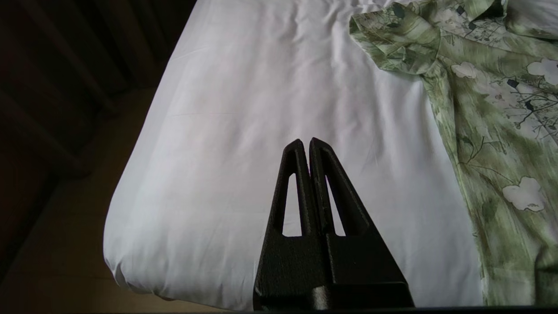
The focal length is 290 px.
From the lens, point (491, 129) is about 37.8 cm away.
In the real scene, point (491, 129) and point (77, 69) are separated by 125.1 cm, point to point.
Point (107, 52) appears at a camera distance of 125.6 cm.
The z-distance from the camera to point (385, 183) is 33.9 cm.
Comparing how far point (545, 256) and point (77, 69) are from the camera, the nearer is point (545, 256).
